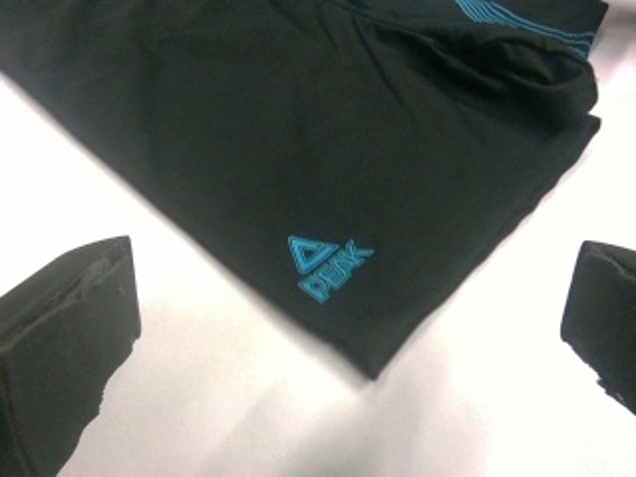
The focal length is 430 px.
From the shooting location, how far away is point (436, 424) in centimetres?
14.4

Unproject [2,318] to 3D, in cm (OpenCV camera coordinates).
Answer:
(-4.3, 1.1, 5.8)

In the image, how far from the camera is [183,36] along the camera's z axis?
0.248 metres

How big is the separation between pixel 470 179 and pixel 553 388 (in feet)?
0.339

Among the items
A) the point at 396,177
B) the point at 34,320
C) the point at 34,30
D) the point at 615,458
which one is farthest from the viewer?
the point at 34,30

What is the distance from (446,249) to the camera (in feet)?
0.617

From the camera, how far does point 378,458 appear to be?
135mm

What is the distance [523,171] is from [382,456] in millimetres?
164

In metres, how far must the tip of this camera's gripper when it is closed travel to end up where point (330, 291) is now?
0.055

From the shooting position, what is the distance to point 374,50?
0.262 m

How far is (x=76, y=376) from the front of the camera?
0.067 m

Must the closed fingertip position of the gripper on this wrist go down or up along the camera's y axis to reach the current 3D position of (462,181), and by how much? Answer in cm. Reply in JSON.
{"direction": "up", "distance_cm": 3.5}

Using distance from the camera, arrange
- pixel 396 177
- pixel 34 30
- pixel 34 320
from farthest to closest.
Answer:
pixel 34 30 > pixel 396 177 > pixel 34 320

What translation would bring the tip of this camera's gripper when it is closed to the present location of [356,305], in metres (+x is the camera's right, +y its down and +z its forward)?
(0.007, 0.019, 0.051)

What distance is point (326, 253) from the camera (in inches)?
6.92

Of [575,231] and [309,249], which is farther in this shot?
[575,231]

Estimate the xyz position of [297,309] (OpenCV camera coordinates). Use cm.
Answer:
(-0.8, 2.6, 15.9)

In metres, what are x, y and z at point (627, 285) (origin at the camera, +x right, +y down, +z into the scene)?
(0.053, 0.008, 0.075)

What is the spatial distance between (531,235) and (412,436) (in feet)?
0.380

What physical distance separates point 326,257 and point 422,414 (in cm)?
6.7

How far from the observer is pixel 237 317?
0.155 meters

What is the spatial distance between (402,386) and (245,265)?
0.237ft

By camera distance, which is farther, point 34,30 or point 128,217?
point 34,30

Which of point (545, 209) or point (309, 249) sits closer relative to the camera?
point (309, 249)

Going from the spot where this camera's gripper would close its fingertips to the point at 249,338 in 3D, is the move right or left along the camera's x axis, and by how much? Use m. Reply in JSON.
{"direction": "left", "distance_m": 0.032}

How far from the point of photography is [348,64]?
0.254 m
